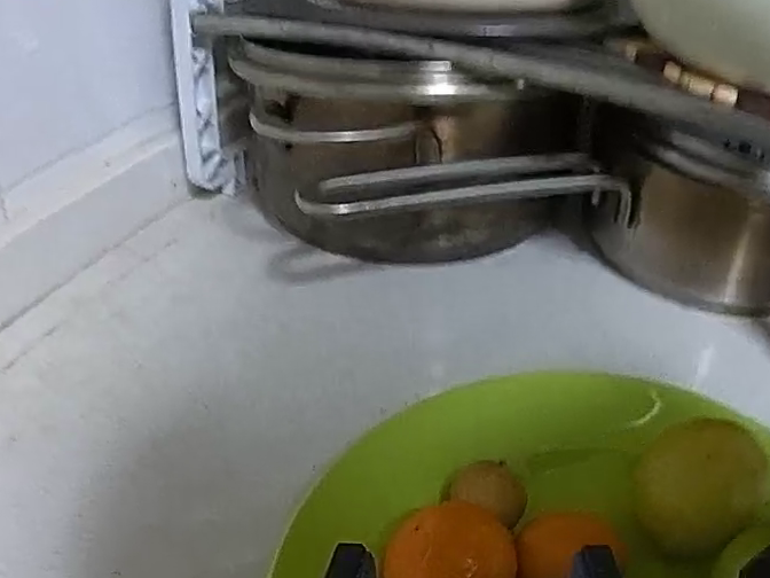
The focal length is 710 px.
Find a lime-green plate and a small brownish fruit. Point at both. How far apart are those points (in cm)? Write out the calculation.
Lime-green plate: at (313, 514), depth ≈ 22.7 cm
Small brownish fruit: at (485, 491), depth ≈ 23.0 cm
Offset across the image ≈ 5.7 cm
Depth offset = 23.0 - 22.7 = 0.3 cm
Distance = √(offset across the image² + depth offset²) = √(5.7² + 0.3²) = 5.7 cm
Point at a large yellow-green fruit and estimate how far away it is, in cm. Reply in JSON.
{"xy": [700, 485], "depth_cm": 21.7}
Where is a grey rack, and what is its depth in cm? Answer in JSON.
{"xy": [433, 36], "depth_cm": 28.5}
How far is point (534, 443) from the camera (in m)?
0.271
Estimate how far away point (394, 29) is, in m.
0.285
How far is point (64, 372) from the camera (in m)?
0.294
